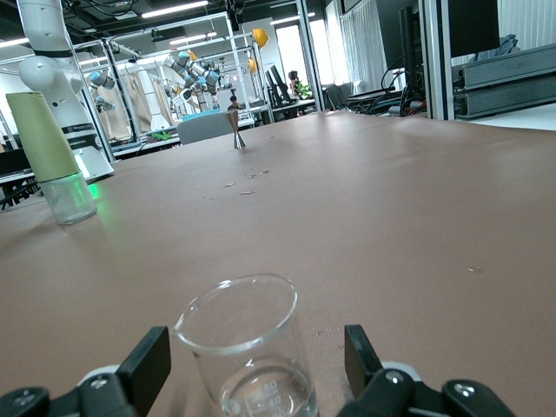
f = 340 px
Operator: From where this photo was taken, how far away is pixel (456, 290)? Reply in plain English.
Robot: Around 20.8 centimetres.
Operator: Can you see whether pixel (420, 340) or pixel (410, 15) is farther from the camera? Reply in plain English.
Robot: Pixel (410, 15), by depth.
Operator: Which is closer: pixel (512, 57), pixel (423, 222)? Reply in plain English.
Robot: Pixel (423, 222) is nearer the lens.
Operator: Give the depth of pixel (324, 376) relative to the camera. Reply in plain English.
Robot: Somewhere near 16.9 centimetres.
